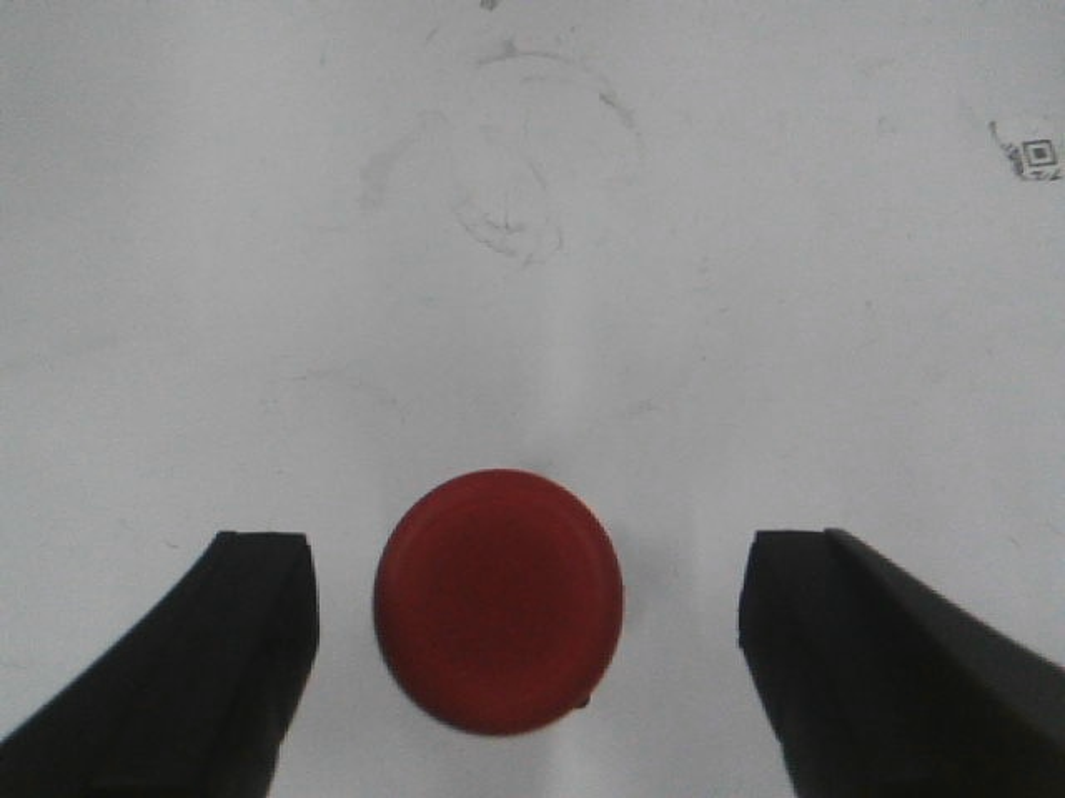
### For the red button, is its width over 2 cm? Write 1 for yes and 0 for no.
1

